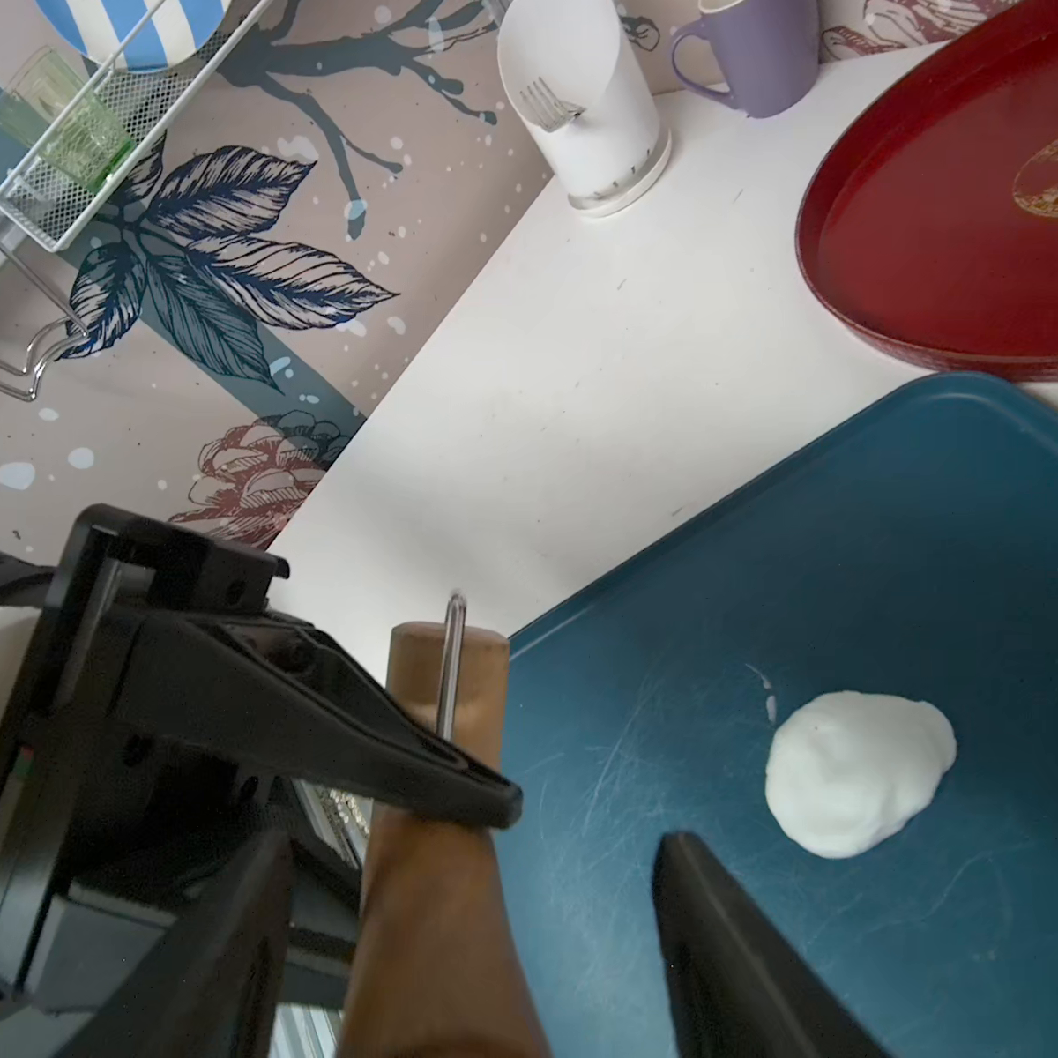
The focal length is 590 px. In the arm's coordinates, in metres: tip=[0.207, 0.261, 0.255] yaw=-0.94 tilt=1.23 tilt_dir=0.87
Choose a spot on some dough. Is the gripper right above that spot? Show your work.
Dough: pixel (858, 773)
Going straight down, the gripper lands at: (787, 980)
Gap right in the image ≈ 0.053 m
Gap up in the image ≈ 0.065 m
Image right, in the arm's axes = (cos(yaw), sin(yaw)) = (cos(-0.94), sin(-0.94)) = (0.590, -0.808)
Image up, in the arm's axes = (-sin(yaw), cos(yaw)) = (0.808, 0.590)
Move = gap right * image right + gap up * image up = 0.053 * (0.590, -0.808) + 0.065 * (0.808, 0.590) = (0.084, -0.004) m
New position = tip + move = (0.207, 0.261) + (0.084, -0.004) = (0.291, 0.257) m
Distance to move = sqrt(0.084^2 + (-0.004)^2) = 0.084 m
Lined up (within 0.02 m)? 0.084 >= 0.02, so no
